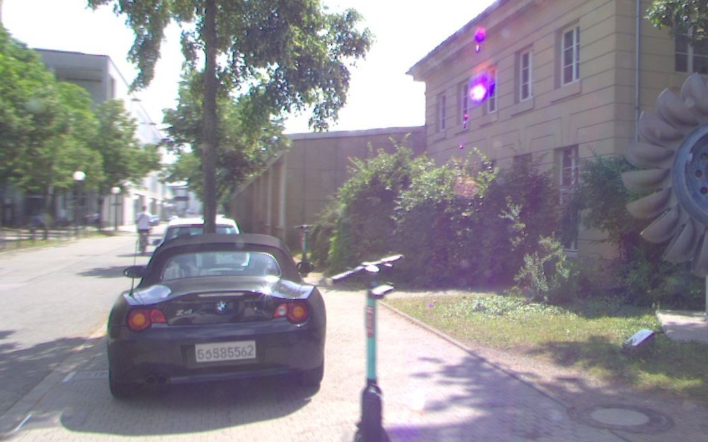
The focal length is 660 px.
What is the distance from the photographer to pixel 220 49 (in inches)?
362

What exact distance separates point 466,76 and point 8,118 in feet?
60.7

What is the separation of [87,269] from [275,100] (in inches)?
486

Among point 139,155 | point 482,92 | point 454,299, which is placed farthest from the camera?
point 139,155

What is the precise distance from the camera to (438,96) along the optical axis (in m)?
27.6

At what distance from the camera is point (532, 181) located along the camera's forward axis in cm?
1556

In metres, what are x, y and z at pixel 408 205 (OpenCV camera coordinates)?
(1.23, -0.32, 14.44)

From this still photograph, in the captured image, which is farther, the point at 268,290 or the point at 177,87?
the point at 177,87

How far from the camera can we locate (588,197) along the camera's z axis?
11.4 meters

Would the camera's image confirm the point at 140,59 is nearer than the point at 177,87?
Yes

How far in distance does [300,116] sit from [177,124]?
41.2 ft

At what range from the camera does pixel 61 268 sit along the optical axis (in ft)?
69.8

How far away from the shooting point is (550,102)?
1750cm

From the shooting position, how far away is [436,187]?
14.5 m

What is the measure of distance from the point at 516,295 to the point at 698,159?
4.97m

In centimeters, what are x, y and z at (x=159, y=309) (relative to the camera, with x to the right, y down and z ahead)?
(-148, 65, 535)

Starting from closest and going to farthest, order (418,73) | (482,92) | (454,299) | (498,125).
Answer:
(454,299) < (498,125) < (482,92) < (418,73)

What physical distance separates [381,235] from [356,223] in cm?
68

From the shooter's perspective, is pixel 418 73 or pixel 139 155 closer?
pixel 418 73

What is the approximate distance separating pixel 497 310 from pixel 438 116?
61.1 ft

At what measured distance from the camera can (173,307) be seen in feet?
17.7

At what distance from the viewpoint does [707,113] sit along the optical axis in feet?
24.1

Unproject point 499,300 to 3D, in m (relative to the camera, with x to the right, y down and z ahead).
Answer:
(2.56, 1.33, 11.32)
